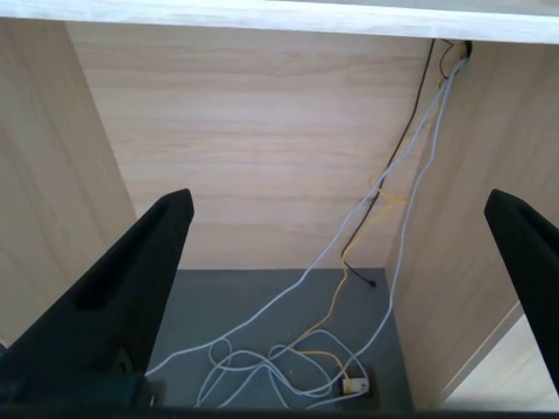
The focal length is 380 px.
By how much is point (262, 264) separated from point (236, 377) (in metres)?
0.331

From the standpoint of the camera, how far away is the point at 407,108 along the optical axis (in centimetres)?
83.0

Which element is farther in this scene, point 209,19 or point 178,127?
point 178,127

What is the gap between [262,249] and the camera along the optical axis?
1162mm

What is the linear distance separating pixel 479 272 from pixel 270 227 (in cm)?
57.5

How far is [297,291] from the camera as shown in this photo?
1.168 metres

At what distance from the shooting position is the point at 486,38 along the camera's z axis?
0.844ft

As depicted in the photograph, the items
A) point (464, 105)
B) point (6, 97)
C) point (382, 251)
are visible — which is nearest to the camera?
point (6, 97)

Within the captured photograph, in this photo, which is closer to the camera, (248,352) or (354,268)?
(248,352)

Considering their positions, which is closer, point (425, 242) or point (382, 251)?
point (425, 242)

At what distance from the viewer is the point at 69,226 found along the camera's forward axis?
749 millimetres

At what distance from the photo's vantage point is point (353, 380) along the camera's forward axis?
99.5 centimetres

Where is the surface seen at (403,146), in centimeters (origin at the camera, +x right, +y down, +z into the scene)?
(28.6, -14.4, 88.7)

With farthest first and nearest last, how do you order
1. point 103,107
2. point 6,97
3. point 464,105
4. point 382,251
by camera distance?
point 382,251
point 103,107
point 464,105
point 6,97

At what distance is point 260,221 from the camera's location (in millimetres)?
1080

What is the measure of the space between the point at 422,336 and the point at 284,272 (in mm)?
454

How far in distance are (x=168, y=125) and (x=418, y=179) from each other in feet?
1.922

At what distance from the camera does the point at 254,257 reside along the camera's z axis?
1.189 meters

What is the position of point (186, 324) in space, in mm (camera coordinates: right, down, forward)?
(-255, 322, 1118)

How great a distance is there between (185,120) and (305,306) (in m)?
0.610

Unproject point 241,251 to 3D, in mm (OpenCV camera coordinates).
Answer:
(-108, 128, 1171)

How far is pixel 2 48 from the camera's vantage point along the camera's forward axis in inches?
23.77

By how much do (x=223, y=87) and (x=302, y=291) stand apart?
631 millimetres
